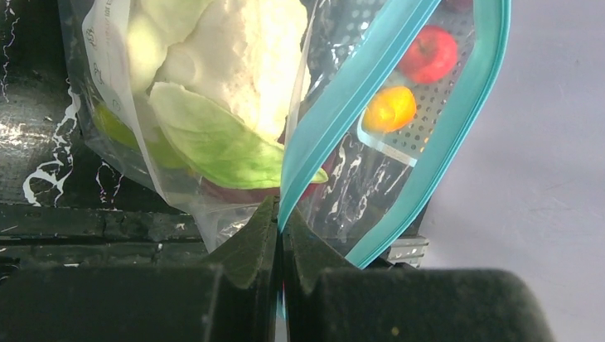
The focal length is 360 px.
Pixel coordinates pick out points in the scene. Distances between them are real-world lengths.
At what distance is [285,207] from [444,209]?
2.666ft

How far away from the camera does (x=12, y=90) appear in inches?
8.77

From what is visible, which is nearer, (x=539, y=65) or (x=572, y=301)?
(x=572, y=301)

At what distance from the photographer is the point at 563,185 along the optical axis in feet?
2.339

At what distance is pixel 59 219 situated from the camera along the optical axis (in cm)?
27.1

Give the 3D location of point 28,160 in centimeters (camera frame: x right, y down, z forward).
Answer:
(-19.4, -0.8, 24.2)

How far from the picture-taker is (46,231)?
26.8 centimetres

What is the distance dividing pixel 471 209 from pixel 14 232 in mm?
813

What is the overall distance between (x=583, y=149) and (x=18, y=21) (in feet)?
2.838

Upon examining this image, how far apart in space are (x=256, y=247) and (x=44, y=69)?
0.765 ft

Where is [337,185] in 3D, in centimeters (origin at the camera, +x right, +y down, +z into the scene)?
(5.0, 2.1, 51.6)

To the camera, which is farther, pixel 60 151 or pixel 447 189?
pixel 447 189

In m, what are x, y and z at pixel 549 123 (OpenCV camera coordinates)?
(0.495, -0.095, 0.737)

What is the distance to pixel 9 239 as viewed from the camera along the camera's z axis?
0.251 m

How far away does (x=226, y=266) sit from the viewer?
0.080 m

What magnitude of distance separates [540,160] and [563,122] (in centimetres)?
8.4

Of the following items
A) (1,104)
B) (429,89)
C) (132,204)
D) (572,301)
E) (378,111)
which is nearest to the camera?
(1,104)

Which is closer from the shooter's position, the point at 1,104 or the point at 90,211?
the point at 1,104

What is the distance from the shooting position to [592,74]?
2.305ft

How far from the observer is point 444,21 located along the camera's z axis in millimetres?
486

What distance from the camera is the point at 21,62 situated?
0.222m

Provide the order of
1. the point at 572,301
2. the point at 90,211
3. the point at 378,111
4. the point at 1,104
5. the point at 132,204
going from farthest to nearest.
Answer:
the point at 572,301, the point at 378,111, the point at 132,204, the point at 90,211, the point at 1,104

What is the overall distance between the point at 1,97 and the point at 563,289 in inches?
34.57
